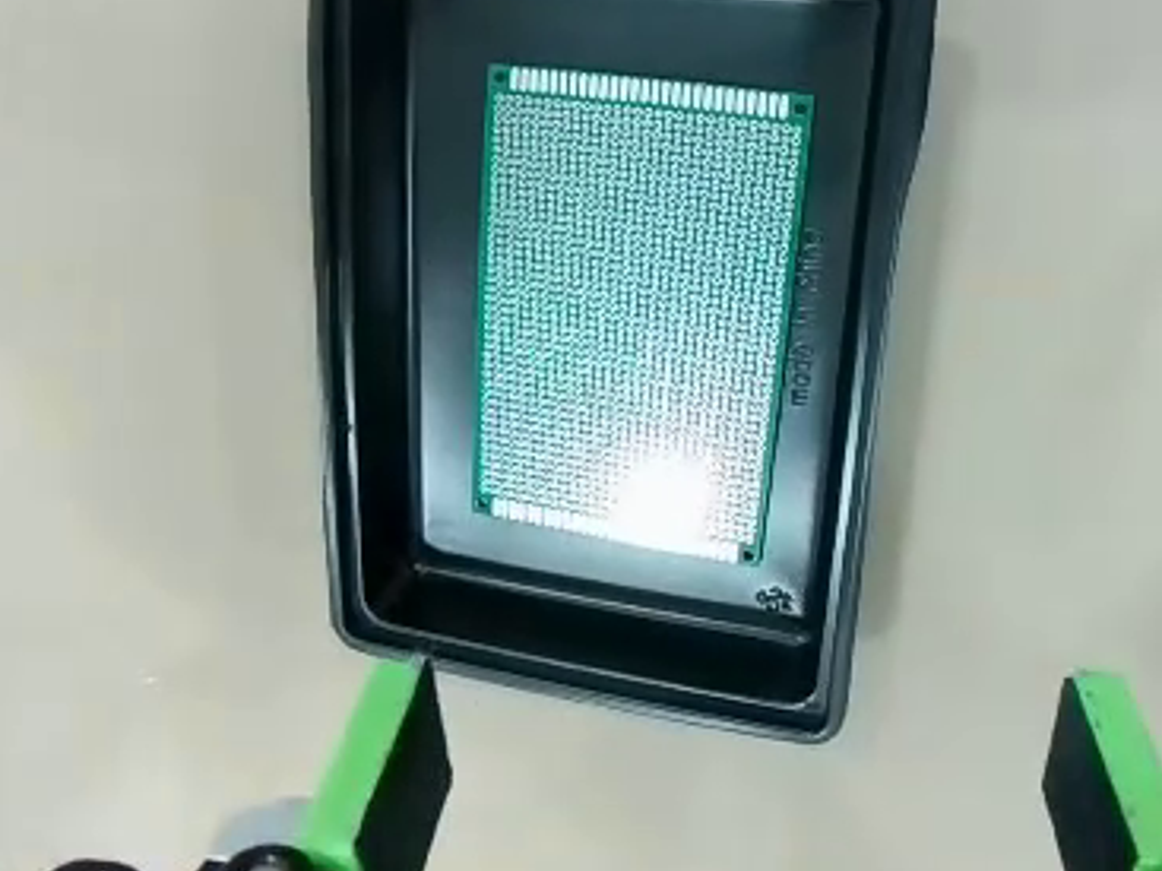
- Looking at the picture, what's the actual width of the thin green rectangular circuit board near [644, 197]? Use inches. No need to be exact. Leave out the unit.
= 3
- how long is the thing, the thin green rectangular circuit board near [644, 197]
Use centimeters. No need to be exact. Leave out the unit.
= 12
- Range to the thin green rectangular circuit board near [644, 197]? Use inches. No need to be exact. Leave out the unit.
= 10
